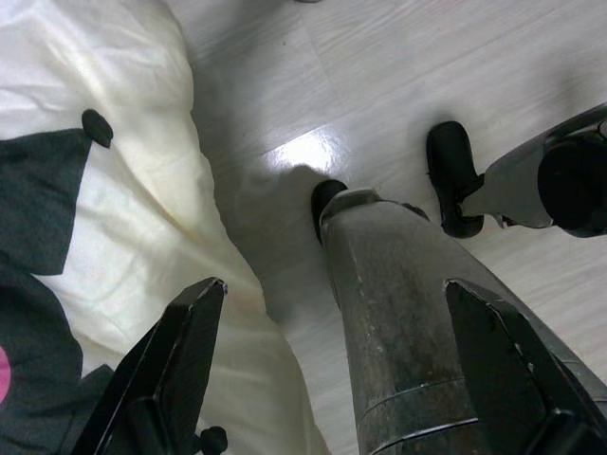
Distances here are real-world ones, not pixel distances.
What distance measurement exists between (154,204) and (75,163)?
0.04 meters

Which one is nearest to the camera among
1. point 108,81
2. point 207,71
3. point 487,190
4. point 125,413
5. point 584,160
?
point 125,413

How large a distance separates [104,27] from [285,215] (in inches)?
18.84

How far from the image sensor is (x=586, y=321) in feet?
2.43

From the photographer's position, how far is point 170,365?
75 millimetres

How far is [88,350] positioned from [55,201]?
0.265ft

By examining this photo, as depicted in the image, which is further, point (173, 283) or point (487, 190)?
point (487, 190)

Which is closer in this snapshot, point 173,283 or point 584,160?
point 173,283

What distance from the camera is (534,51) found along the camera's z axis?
634 millimetres

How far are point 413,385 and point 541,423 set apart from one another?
6.0 cm

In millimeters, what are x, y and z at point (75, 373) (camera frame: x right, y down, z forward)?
(-115, 74, 193)

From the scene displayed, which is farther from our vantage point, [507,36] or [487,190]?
[507,36]

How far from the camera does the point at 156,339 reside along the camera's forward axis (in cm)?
8.0

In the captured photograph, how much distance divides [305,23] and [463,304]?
0.60 m

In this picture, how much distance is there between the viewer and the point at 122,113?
0.20m

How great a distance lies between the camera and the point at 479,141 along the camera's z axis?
0.66 metres

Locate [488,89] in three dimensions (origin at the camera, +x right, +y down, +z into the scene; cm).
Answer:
(30.9, -22.9, 64.0)

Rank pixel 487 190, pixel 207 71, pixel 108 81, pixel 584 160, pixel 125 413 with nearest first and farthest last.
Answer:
pixel 125 413 < pixel 108 81 < pixel 584 160 < pixel 487 190 < pixel 207 71

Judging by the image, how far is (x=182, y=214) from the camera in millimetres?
217

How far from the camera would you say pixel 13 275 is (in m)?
0.18

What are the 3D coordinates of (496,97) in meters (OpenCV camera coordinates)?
(0.323, -0.218, 0.644)

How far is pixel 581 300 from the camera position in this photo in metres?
0.72
